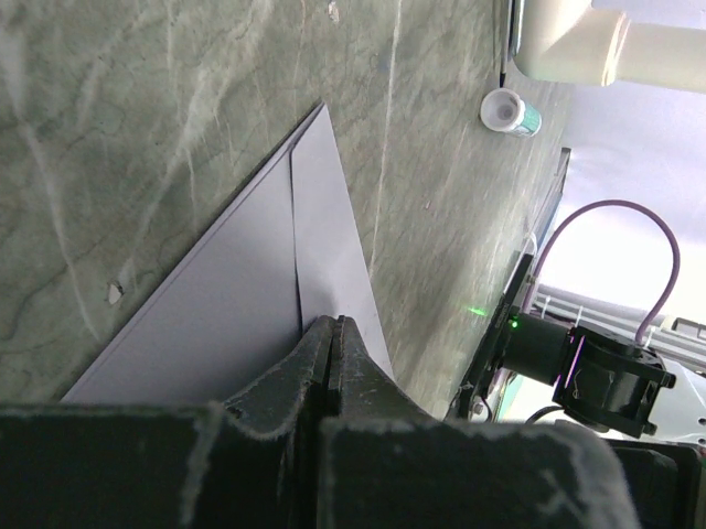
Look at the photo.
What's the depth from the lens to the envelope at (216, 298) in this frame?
The envelope at (216, 298) sits about 10.3 centimetres away.
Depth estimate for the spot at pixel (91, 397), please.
Close to 8.3 centimetres.
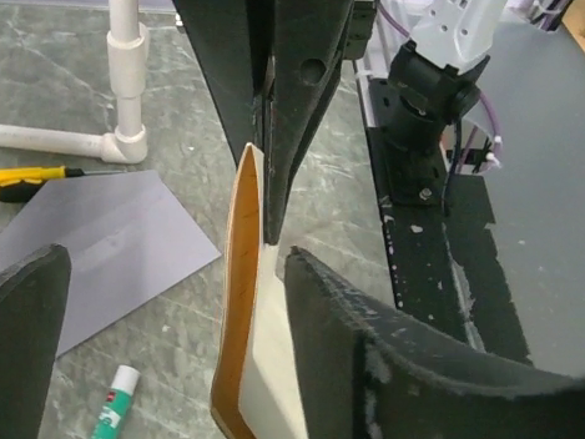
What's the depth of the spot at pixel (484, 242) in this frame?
The spot at pixel (484, 242) sits about 62.0 centimetres away.
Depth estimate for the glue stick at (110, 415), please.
Close to 43.4 centimetres.
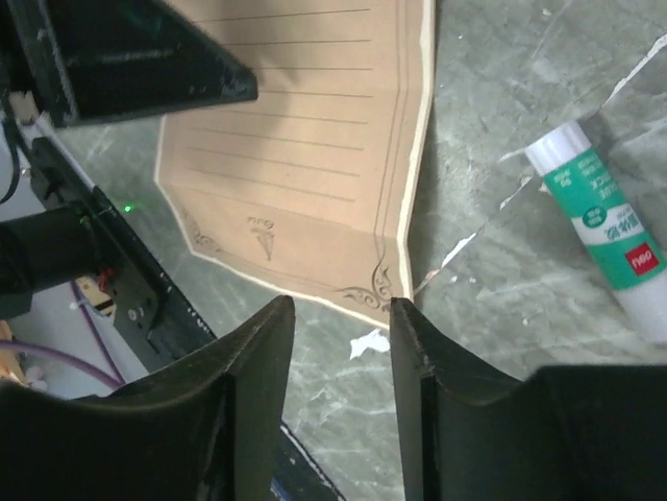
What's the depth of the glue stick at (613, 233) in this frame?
The glue stick at (613, 233) sits about 14.5 centimetres away.
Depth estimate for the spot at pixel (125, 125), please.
Close to 34.3 centimetres.
